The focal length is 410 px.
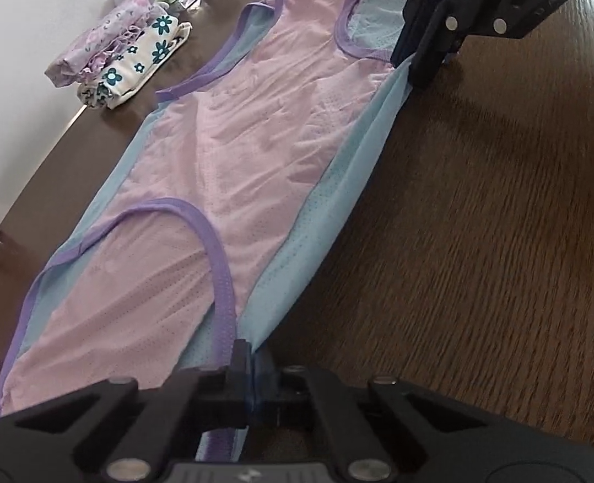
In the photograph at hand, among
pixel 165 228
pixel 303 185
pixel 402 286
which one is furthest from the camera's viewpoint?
pixel 165 228

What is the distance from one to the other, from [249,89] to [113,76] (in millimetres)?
286

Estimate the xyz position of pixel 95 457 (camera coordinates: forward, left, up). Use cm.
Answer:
(6.4, 3.8, -4.2)

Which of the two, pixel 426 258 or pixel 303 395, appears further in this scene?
pixel 426 258

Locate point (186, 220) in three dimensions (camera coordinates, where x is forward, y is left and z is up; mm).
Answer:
(256, 71, 13)

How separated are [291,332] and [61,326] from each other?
19.6cm

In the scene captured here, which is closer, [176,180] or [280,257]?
[280,257]

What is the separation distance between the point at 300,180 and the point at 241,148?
7.2cm

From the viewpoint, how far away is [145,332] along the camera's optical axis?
8.44 inches

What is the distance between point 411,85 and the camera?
8.43 inches

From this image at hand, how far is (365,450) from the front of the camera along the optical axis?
0.216ft

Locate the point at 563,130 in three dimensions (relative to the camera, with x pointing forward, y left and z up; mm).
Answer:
(157, -126, 52)

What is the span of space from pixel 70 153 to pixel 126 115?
132mm

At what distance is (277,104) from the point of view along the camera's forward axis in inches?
11.01

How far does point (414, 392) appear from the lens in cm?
8.8

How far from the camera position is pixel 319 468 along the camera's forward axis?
0.060 m

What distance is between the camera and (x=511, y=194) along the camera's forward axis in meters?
0.156

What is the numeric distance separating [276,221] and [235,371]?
0.108 meters

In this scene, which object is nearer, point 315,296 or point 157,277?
point 315,296

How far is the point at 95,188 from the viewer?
0.390 m

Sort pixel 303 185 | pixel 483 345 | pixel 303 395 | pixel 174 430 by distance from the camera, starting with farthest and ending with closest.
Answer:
pixel 303 185
pixel 483 345
pixel 303 395
pixel 174 430

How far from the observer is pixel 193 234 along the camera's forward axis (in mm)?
245

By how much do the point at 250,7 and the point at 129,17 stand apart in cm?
21.4
